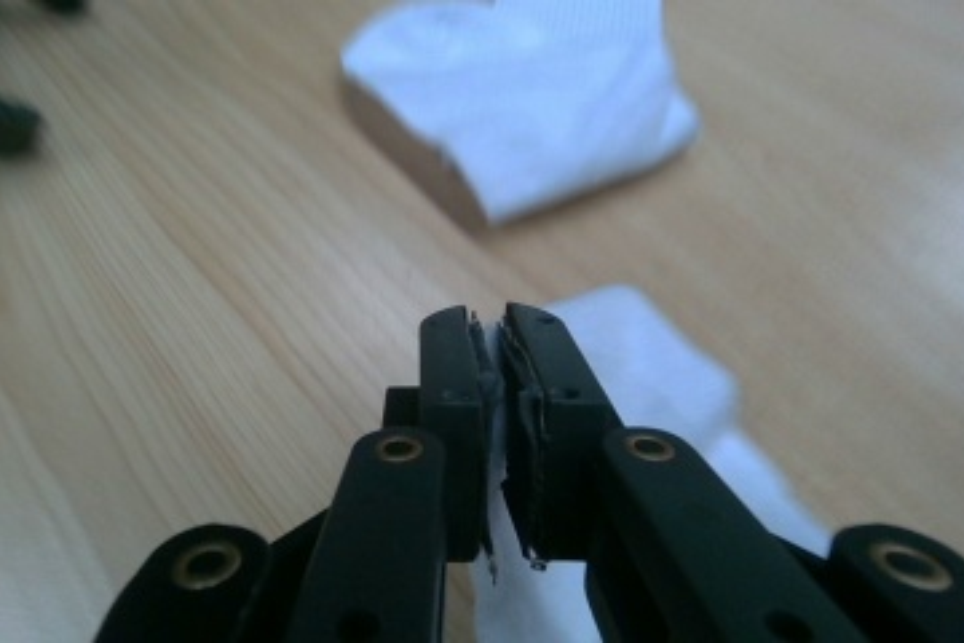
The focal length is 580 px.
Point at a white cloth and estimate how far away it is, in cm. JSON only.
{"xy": [528, 87], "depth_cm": 21.3}
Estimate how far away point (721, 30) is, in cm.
24.3
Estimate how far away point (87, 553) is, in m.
0.154
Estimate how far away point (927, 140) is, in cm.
21.1
